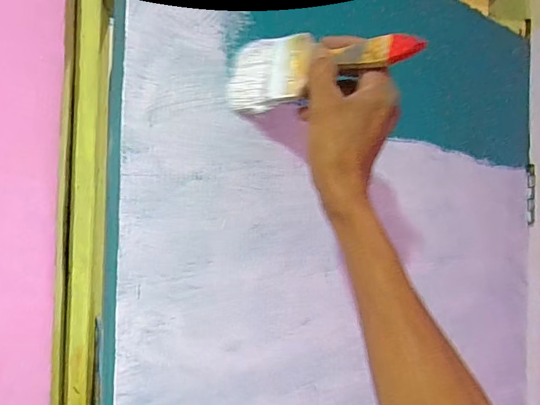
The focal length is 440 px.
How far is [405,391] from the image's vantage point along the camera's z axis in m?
0.294

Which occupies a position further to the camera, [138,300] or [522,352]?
[522,352]

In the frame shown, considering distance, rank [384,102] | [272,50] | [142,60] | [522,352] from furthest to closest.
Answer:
[522,352] > [272,50] > [142,60] > [384,102]

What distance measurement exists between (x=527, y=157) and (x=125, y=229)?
0.763 metres

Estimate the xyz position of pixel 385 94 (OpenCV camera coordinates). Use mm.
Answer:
(86, -81, 326)

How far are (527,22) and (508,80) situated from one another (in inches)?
5.83

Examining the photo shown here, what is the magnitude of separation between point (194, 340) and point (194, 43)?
265 millimetres

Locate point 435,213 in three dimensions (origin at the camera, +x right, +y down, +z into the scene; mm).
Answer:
(243, 16, 643)

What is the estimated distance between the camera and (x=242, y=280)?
42.3cm

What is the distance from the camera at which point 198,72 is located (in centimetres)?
39.4

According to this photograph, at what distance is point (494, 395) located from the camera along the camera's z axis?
2.361 ft

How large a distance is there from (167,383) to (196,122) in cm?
22.8

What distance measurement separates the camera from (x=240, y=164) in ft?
1.382

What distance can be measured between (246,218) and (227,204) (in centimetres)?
2.6

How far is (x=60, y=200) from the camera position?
632 mm

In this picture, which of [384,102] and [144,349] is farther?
[144,349]

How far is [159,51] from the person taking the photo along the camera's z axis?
1.216ft

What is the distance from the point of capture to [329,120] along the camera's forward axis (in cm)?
33.3

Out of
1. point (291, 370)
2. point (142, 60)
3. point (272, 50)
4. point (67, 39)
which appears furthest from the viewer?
point (67, 39)

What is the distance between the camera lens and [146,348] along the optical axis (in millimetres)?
362

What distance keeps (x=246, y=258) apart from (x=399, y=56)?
0.226 meters

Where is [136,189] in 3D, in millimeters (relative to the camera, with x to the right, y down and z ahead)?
(-109, -10, 358)

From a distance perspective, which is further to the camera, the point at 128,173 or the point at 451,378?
the point at 128,173
